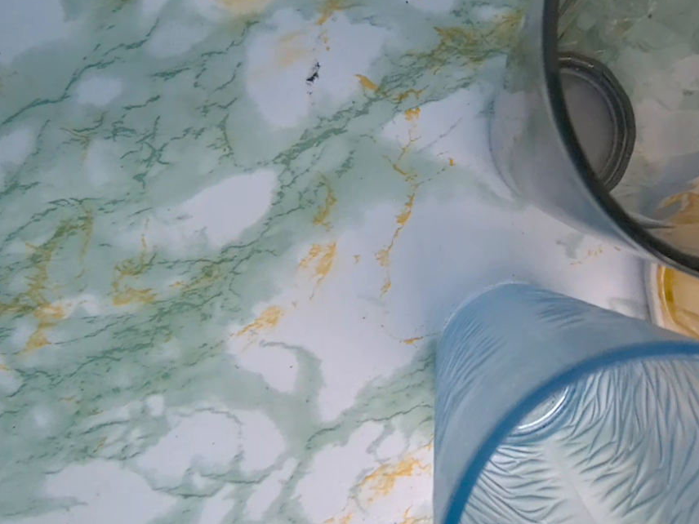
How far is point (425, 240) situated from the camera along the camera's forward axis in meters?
0.231

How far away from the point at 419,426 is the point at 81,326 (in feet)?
0.481

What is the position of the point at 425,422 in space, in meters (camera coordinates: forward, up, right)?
(0.239, -0.065, 0.035)

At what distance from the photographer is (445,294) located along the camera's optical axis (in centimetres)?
23.3

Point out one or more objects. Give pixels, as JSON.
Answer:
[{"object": "blue ribbed glass", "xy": [655, 517]}]

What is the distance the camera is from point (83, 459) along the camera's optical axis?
0.254 metres

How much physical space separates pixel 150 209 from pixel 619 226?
0.198m

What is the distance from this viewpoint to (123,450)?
252 mm

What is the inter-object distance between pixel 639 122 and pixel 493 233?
0.076m

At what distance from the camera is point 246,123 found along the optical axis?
0.234m

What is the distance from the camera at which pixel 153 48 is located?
235 mm

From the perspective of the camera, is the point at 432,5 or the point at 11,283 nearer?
the point at 432,5

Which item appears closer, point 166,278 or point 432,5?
point 432,5

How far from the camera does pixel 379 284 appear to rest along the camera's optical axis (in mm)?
235

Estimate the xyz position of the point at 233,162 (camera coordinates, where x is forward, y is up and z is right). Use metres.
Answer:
(0.236, 0.039, -0.045)

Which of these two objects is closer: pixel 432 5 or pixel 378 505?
pixel 432 5

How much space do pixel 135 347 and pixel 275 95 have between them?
114mm

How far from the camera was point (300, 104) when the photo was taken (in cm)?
23.1
